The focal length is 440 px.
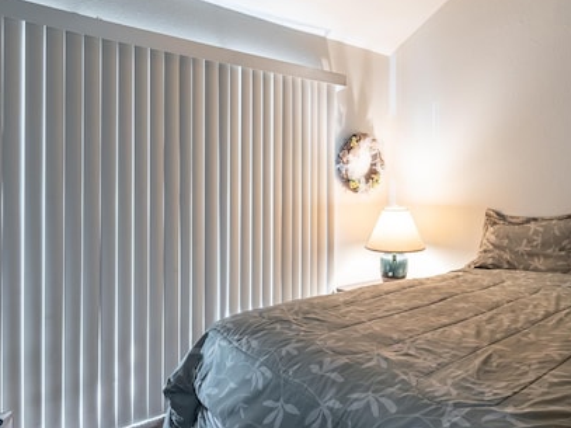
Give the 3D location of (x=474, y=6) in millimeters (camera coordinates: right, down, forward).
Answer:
(1259, -1384, 2683)

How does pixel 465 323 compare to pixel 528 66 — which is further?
pixel 528 66

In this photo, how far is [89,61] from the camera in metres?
2.09

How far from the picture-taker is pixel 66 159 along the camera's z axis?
6.78 feet

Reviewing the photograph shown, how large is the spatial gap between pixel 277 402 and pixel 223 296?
4.64ft

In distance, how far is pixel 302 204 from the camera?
9.27 ft

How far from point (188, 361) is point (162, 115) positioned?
1.22m

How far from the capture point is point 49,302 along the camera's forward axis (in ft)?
6.77

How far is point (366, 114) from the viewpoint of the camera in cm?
316

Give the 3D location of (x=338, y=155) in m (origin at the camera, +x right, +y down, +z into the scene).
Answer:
(0.38, -0.41, 2.98)

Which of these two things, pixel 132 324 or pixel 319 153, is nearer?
pixel 132 324

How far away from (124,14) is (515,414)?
2331mm

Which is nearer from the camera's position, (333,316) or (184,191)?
(333,316)

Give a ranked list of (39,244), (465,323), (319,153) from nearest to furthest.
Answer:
(465,323)
(39,244)
(319,153)

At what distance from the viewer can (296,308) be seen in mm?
1597

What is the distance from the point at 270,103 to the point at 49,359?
5.48ft

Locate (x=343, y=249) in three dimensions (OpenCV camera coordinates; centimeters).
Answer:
(42, 25, 309)

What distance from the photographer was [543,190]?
2367mm

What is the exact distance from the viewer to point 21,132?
6.48ft

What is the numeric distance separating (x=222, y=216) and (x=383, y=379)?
1.65m

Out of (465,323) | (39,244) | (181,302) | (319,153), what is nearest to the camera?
(465,323)

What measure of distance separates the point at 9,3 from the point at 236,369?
1696 millimetres

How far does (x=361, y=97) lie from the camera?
3130 mm
